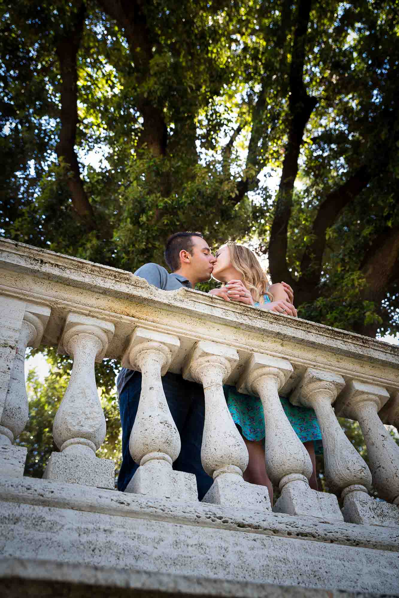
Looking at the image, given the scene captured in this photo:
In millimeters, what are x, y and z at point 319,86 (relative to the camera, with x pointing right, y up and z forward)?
(2265, 4007, 10555)

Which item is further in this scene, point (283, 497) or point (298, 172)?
point (298, 172)

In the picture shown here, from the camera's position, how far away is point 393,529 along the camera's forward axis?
2.45 m

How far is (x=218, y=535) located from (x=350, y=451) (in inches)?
40.6

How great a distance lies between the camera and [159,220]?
8164mm

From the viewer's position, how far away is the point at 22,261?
2.77 m

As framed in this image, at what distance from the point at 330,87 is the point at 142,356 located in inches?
353

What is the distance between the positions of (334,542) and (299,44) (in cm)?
914

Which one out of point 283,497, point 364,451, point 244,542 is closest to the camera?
point 244,542

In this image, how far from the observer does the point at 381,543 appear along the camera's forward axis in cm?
228

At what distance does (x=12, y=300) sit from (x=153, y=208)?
545 cm

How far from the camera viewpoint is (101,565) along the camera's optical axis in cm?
170

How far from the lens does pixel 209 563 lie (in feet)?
6.08

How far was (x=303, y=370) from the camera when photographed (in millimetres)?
3211

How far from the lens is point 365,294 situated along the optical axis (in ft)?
26.3

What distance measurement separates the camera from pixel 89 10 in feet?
33.1

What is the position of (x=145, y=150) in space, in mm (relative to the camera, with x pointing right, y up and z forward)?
(-867, 2359, 8898)

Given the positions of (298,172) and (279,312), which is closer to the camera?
(279,312)

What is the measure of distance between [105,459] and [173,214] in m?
6.24

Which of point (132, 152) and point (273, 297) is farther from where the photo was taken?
point (132, 152)

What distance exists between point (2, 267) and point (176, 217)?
5532 millimetres

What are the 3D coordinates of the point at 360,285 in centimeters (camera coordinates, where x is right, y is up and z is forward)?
(227, 18, 788)

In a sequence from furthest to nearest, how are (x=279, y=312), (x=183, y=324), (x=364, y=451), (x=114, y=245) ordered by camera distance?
(x=364, y=451) > (x=114, y=245) > (x=279, y=312) > (x=183, y=324)
